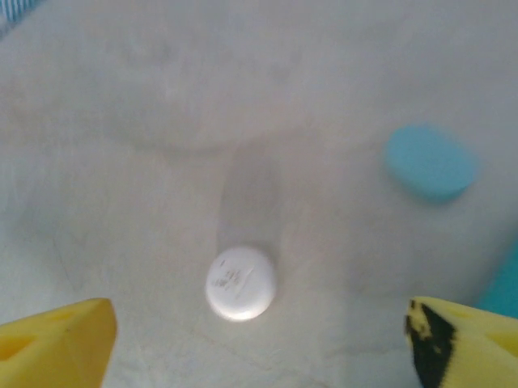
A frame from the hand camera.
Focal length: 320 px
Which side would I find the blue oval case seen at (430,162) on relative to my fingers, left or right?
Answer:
Right
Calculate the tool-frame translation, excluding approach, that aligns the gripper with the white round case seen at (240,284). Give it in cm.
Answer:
Left: 1.2 cm / down: 8.0 cm
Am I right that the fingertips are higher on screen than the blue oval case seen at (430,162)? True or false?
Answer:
False
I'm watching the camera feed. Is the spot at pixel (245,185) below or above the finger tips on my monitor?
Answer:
Above
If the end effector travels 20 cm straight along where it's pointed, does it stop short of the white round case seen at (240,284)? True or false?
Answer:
False
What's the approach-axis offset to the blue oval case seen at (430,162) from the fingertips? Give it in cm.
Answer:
13.1 cm
